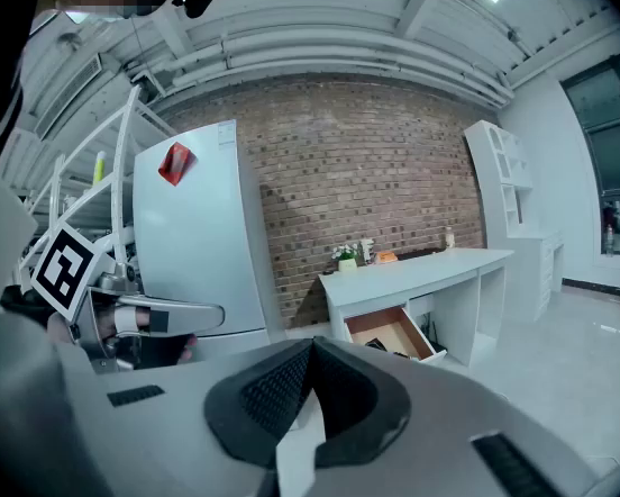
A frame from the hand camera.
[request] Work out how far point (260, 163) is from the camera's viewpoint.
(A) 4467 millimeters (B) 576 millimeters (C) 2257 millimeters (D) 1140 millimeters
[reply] D
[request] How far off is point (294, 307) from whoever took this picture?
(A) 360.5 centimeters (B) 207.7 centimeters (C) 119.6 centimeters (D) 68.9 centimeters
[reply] C
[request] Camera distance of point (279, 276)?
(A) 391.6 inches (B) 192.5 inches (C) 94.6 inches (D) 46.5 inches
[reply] D
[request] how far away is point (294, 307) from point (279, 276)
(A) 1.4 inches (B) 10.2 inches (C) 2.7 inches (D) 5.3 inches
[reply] B
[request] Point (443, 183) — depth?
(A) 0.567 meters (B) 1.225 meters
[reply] B
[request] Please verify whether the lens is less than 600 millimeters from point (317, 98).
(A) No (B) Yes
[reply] A
